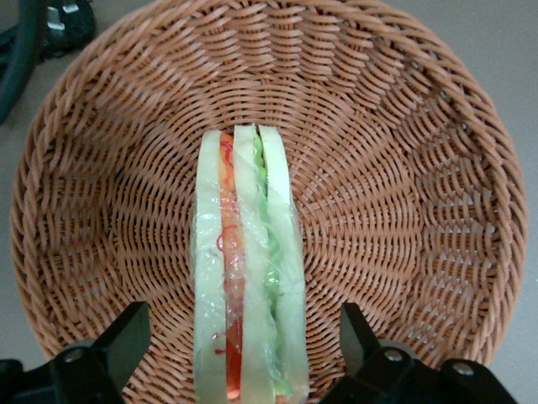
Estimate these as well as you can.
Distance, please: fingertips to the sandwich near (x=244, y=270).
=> 3.3 cm, roughly.
